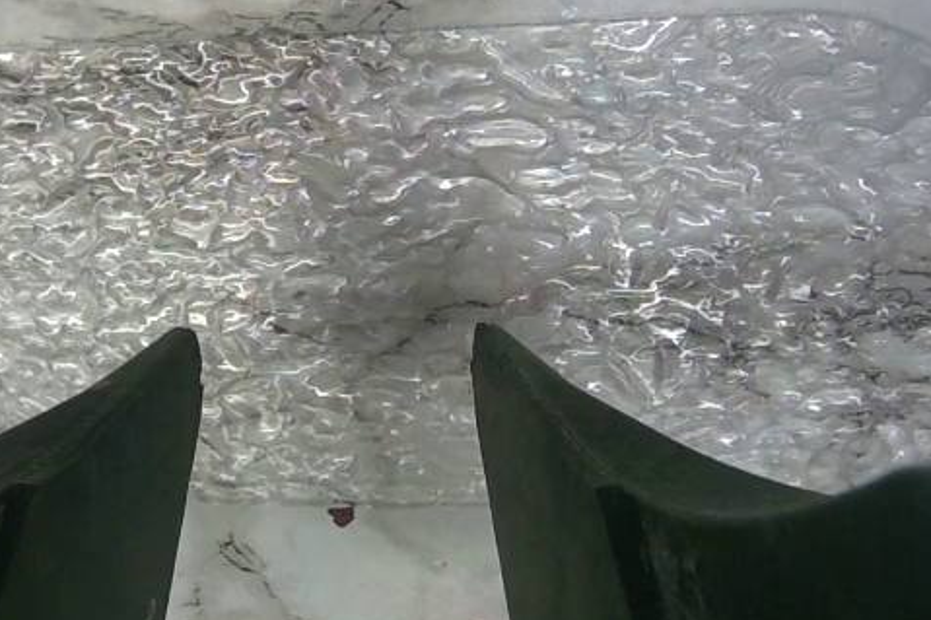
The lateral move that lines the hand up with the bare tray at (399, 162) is 0.5 inches to the right.
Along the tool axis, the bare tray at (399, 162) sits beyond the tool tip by 1.9 inches.
